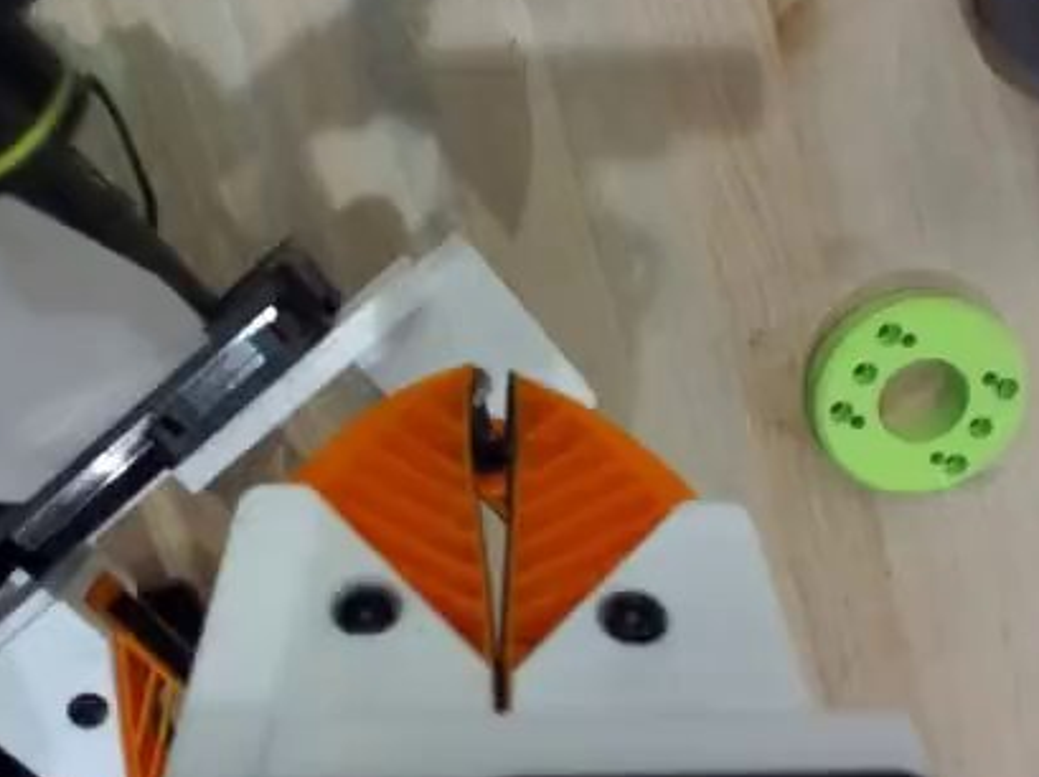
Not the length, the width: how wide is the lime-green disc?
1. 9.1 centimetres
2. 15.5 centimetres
1
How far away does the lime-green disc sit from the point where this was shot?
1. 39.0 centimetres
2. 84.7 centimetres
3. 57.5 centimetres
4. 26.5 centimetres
1
